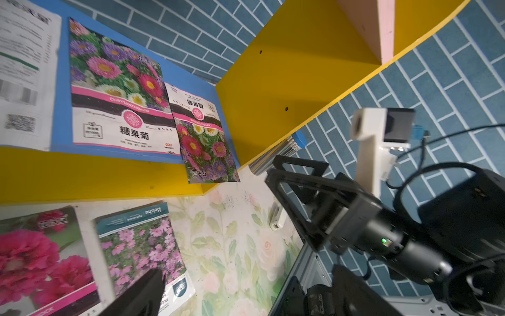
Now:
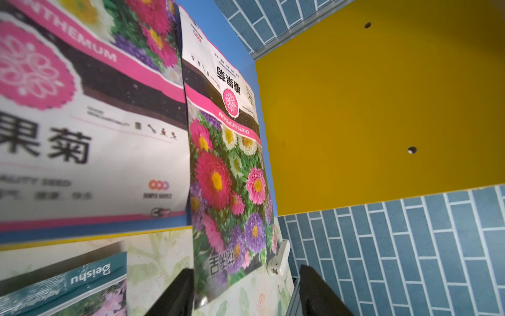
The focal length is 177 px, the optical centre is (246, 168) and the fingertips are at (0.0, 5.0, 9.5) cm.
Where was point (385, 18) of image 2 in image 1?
[266, 46]
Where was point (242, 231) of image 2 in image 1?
[210, 166]
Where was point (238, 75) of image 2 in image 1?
[201, 99]
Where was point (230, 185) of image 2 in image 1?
[201, 148]
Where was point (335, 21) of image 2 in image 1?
[247, 53]
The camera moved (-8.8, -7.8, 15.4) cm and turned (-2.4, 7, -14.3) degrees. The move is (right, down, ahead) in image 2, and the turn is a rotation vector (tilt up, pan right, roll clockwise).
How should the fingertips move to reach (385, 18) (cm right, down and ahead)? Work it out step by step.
Match in image 1: (266, 46)
Lens distortion: small
Corrected for the turn = (266, 46) rotated by (2.4, -7, 14.3) degrees = (276, 43)
Parallax in x = 276 − 385 = -109 px
Pixels from centre = 276 − 246 = 30 px
Depth = (focal length × move right − pixels from centre × move ahead) / parallax = (177 × (-8.8) − 30 × 15.4) / (-109) = (-1557.6 − 462) / (-109) = -2019.6 / (-109) = 18.5 cm
Right of the camera ≈ 14.5 cm
Down from the camera ≈ -14.7 cm
Offset = (right, down, depth) − fingertips = (14.5, -14.7, 18.5) − (0.0, 5.0, 9.5) = (14.5, -19.7, 9.0) cm
Would the fingertips close on that exact spot? no
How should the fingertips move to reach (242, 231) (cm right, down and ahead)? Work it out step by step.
Match in image 1: (210, 166)
Lens distortion: small
Corrected for the turn = (210, 166) rotated by (2.4, -7, 14.3) degrees = (190, 147)
Parallax in y = 147 − 231 = -84 px
Pixels from centre = 147 − 168 = -21 px
Depth = (focal length × move down − pixels from centre × move ahead) / parallax = (177 × (-7.8) − (-21) × 15.4) / (-84) = (-1380.6 − (-323.4)) / (-84) = -1057.2 / (-84) = 12.6 cm
Right of the camera ≈ -0.3 cm
Down from the camera ≈ 4.2 cm
Offset = (right, down, depth) − fingertips = (-0.3, 4.2, 12.6) − (0.0, 5.0, 9.5) = (-0.3, -0.8, 3.1) cm
Would the fingertips close on that exact spot? no
